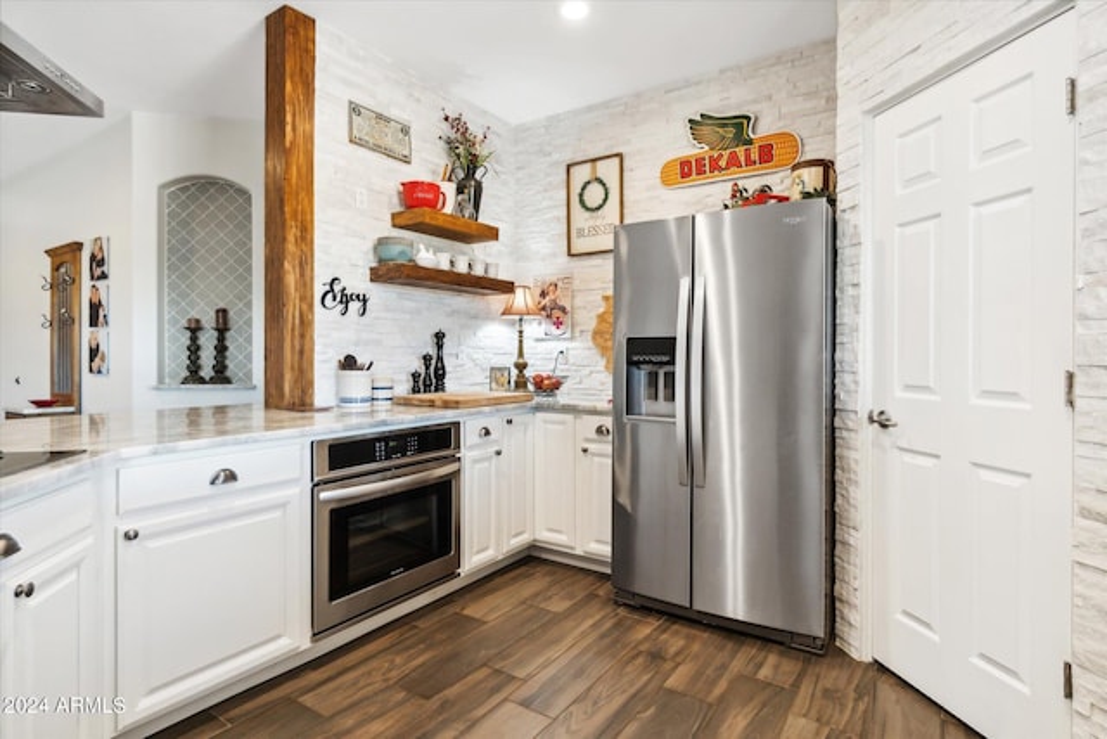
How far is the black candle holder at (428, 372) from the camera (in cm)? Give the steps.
Edges: (427, 352), (427, 393)
Actual size ≈ 24.2 cm
Size in the image = 393 − 352 = 41 px
Focal length ≈ 580 px
Distance from the camera = focal length × actual size / size in the image = 580 × 24.2 / 41 = 342.3 cm
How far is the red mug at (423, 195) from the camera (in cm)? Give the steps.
Edges: (399, 194), (446, 196)
Actual size ≈ 25.8 cm
Size in the image = √((446 − 399)² + (196 − 194)²) = 47 px
Distance from the camera = focal length × actual size / size in the image = 580 × 25.8 / 47 = 318.4 cm
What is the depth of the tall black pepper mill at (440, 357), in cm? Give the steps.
Edges: (440, 330), (439, 392)
Actual size ≈ 37.9 cm
Size in the image = √((440 − 439)² + (392 − 330)²) = 62 px
Distance from the camera = focal length × actual size / size in the image = 580 × 37.9 / 62 = 354.5 cm
